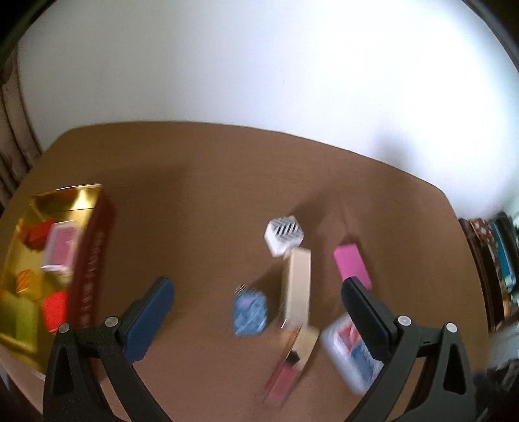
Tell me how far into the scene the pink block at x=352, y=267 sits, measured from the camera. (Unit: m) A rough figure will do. Approx. 0.26 meters.
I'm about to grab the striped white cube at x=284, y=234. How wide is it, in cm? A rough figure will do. Approx. 5 centimeters.
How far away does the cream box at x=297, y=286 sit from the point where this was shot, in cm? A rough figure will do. Approx. 22 centimeters.
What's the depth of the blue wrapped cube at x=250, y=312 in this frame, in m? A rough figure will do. Approx. 0.20 meters.
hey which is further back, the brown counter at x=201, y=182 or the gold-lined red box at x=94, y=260 The brown counter.
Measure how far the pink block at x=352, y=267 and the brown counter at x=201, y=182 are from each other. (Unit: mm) Approx. 270 millimeters.
